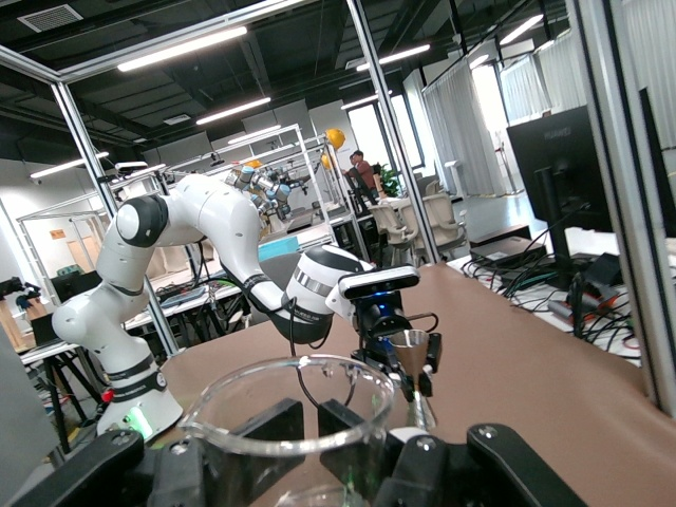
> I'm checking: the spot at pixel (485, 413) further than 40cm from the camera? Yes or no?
Yes
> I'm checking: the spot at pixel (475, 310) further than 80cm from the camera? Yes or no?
Yes
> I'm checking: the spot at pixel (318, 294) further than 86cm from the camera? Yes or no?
No
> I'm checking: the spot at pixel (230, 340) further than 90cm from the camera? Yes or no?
Yes
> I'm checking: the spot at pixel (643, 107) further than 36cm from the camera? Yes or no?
Yes
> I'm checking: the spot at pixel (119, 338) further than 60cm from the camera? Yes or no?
Yes
